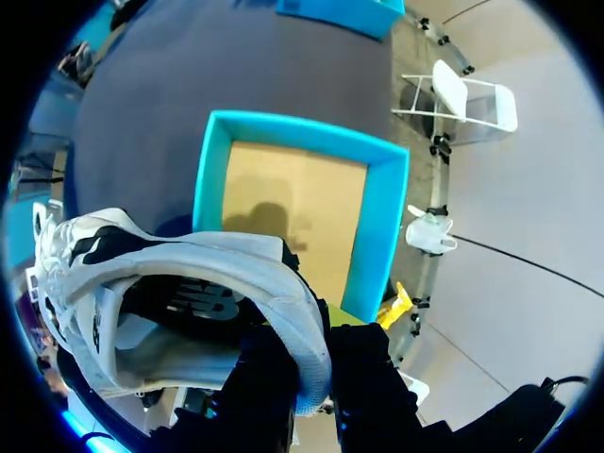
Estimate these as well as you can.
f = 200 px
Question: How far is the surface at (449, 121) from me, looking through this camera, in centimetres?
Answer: Maybe 114.9 centimetres.

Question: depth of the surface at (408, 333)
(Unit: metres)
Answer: 1.691 metres from the camera.

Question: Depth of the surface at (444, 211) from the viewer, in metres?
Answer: Somewhere near 1.328 metres.

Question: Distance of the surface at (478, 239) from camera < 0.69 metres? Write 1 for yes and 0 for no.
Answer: 0

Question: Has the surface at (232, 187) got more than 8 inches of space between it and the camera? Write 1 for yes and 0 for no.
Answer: 1

